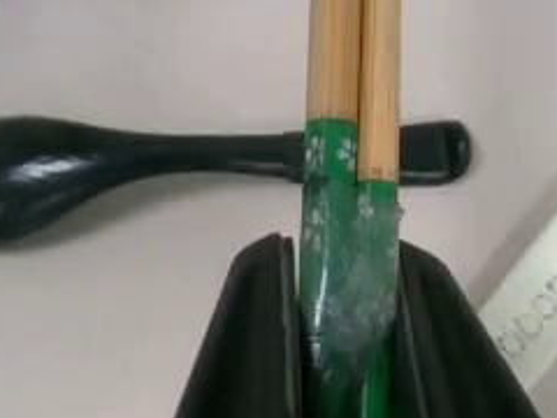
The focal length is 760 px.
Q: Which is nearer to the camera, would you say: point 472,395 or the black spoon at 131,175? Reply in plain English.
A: Of the two, point 472,395 and the black spoon at 131,175, the one nearest the camera is point 472,395.
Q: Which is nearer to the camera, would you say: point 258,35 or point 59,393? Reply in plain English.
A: Of the two, point 258,35 and point 59,393, the one nearest the camera is point 59,393.
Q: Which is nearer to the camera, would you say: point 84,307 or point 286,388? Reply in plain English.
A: Of the two, point 84,307 and point 286,388, the one nearest the camera is point 286,388.
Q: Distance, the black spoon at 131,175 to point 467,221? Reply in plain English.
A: Measured in 3D, the distance from the black spoon at 131,175 to point 467,221 is 107 mm.
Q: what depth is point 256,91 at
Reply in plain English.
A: The distance from the camera to point 256,91 comes out to 258 mm.
